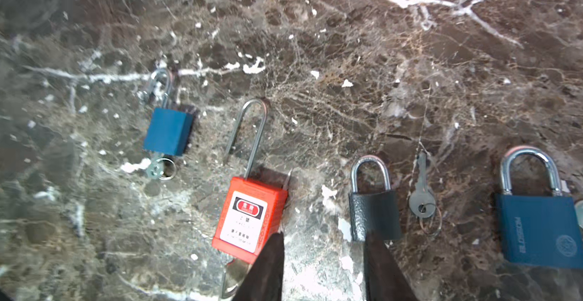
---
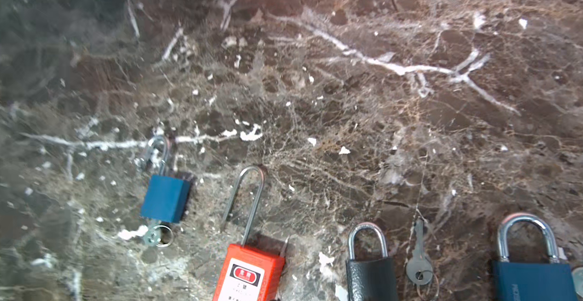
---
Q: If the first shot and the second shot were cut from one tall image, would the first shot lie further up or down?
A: down
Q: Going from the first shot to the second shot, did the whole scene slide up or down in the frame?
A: down
